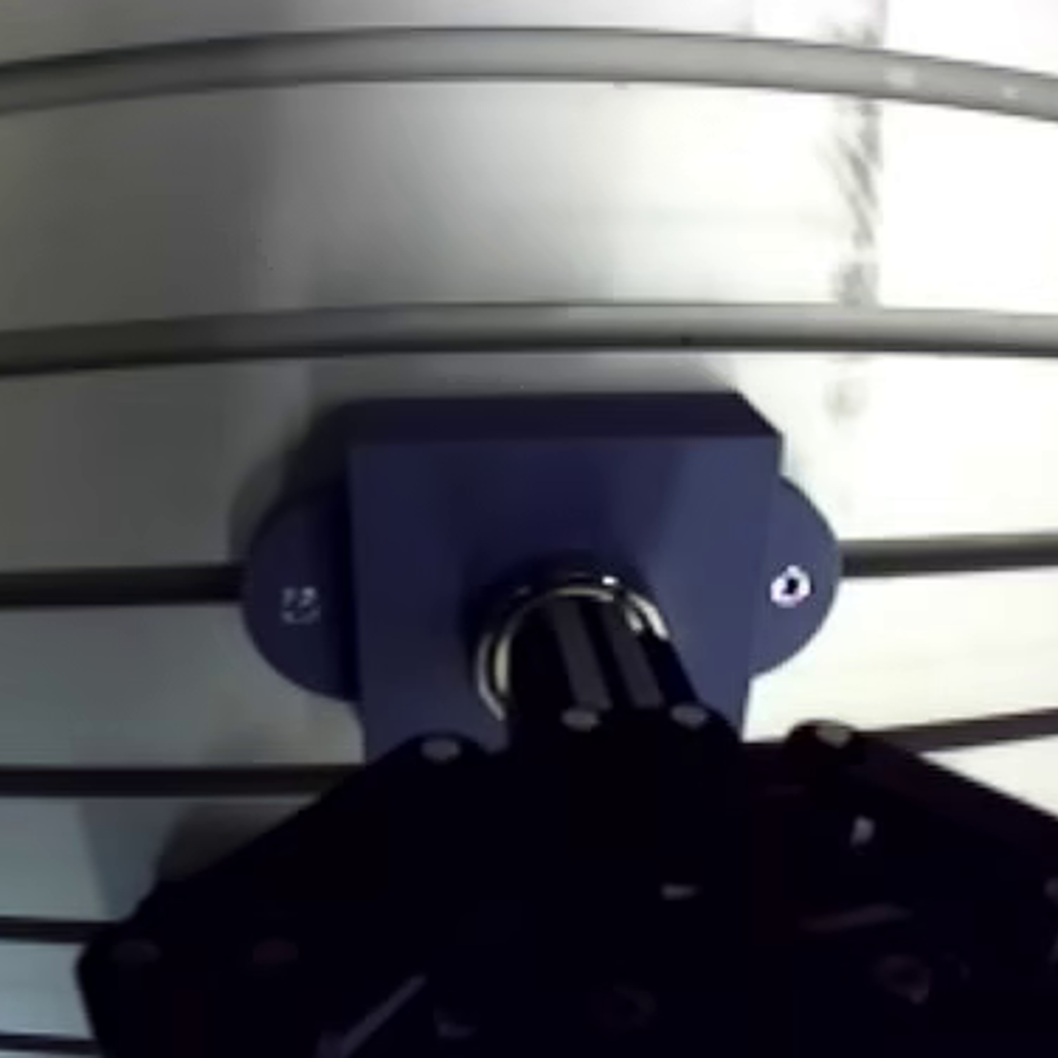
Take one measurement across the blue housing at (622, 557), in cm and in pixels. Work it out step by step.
Physical size ≈ 11.5 cm
Edges: (239, 590), (833, 539)
Size in the image = √((833 − 239)² + (590 − 539)²) = 596 px
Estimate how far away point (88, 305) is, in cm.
18.9
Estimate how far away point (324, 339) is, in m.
0.199
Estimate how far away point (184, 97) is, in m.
0.174
